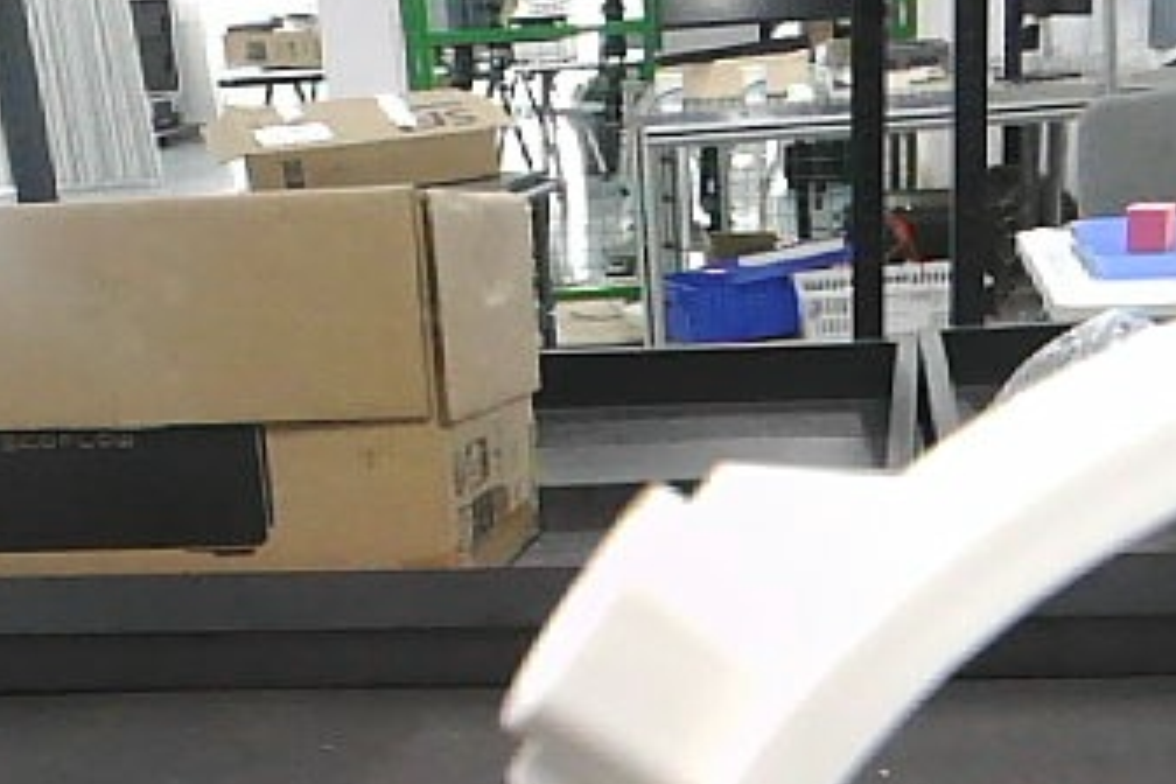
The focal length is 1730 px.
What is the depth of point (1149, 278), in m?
2.029
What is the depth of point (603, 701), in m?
0.088
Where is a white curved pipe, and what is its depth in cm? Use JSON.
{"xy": [754, 628], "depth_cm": 8.7}
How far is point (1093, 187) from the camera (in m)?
2.790
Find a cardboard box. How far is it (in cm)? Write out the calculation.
Position in the image: (232, 383)
Opposite edges: (102, 204), (112, 572)
Size in the image = sqrt((112 - 102)^2 + (572 - 204)^2) = 368 px
Real size ≈ 21.6 cm
Distance from the camera = focal length * real size / size in the image = 1730 * 21.6 / 368 = 101.5 cm
